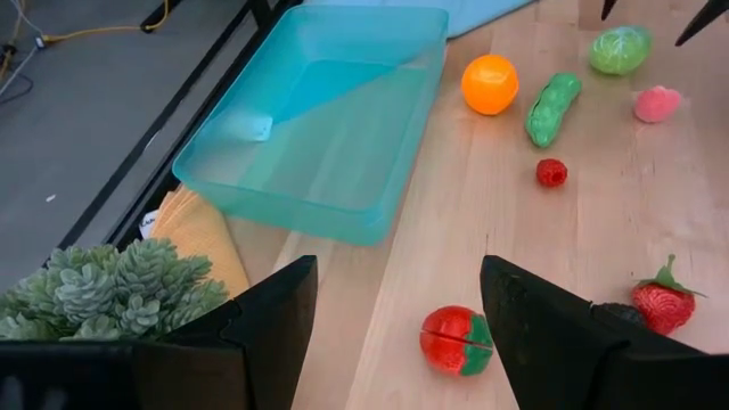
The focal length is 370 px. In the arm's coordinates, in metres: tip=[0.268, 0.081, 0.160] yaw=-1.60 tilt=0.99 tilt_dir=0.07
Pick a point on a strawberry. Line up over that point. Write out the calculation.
Strawberry: at (664, 302)
Going straight down, the gripper lands at: (425, 387)
Offset right in the image ≈ 0.155 m
Offset up in the image ≈ 0.039 m
Image right, in the arm's axes = (cos(yaw), sin(yaw)) = (cos(-1.60), sin(-1.60)) = (-0.029, -1.000)
Image up, in the arm's axes = (-sin(yaw), cos(yaw)) = (1.000, -0.029)
Move = offset right × image right + offset up × image up = 0.155 × (-0.029, -1.000) + 0.039 × (1.000, -0.029) = (0.035, -0.156) m
Target = tip + move = (0.268, 0.081) + (0.035, -0.156) = (0.303, -0.075) m
Distance to move = √(0.035² + (-0.156)²) = 0.160 m
Lined up already (within 0.02 m)? 0.160 ≥ 0.02, so no
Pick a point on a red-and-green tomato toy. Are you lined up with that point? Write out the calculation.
Red-and-green tomato toy: at (457, 343)
Going straight down, the gripper lands at: (425, 387)
Offset right in the image ≈ 0.022 m
Offset up in the image ≈ 0.018 m
Image right, in the arm's axes = (cos(yaw), sin(yaw)) = (cos(-1.60), sin(-1.60)) = (-0.029, -1.000)
Image up, in the arm's axes = (-sin(yaw), cos(yaw)) = (1.000, -0.029)
Move = offset right × image right + offset up × image up = 0.022 × (-0.029, -1.000) + 0.018 × (1.000, -0.029) = (0.017, -0.023) m
Target = tip + move = (0.268, 0.081) + (0.017, -0.023) = (0.285, 0.058) m
Distance to move = √(0.017² + (-0.023)²) = 0.029 m
Lined up (within 0.02 m)? 0.029 ≥ 0.02, so no
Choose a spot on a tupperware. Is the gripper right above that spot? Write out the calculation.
Tupperware: at (297, 155)
Going straight down, the gripper lands at: (425, 387)
Offset right in the image ≈ -0.111 m
Offset up in the image ≈ 0.223 m
Image right, in the arm's axes = (cos(yaw), sin(yaw)) = (cos(-1.60), sin(-1.60)) = (-0.029, -1.000)
Image up, in the arm's axes = (-sin(yaw), cos(yaw)) = (1.000, -0.029)
Move = offset right × image right + offset up × image up = -0.111 × (-0.029, -1.000) + 0.223 × (1.000, -0.029) = (0.226, 0.105) m
Target = tip + move = (0.268, 0.081) + (0.226, 0.105) = (0.494, 0.186) m
Distance to move = √(0.226² + 0.105²) = 0.249 m
Lined up (within 0.02 m)? 0.249 ≥ 0.02, so no
